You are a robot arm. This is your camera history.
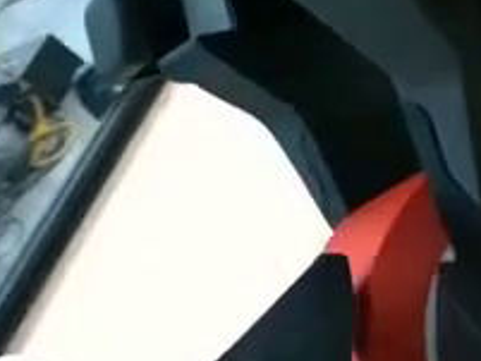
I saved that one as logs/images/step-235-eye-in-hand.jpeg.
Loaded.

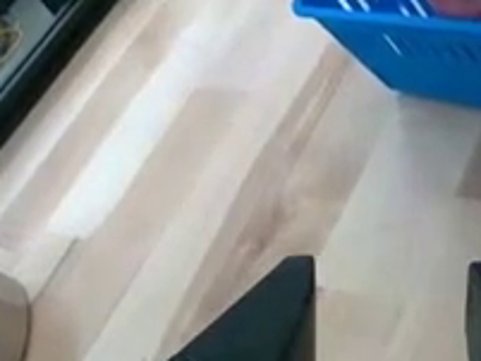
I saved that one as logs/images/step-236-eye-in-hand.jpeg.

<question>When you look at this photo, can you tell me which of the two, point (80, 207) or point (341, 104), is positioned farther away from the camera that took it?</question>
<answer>Point (80, 207)</answer>
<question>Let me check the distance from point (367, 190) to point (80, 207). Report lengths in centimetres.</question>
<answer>Approximately 16.7 cm</answer>
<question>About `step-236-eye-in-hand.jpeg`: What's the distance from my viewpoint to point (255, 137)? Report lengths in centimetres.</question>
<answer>Approximately 35.7 cm</answer>
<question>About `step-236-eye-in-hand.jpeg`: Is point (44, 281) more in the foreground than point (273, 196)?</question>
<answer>No</answer>
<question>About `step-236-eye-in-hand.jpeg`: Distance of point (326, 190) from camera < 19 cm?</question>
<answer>No</answer>
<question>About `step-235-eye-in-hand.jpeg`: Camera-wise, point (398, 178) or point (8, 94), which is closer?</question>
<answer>Point (398, 178)</answer>
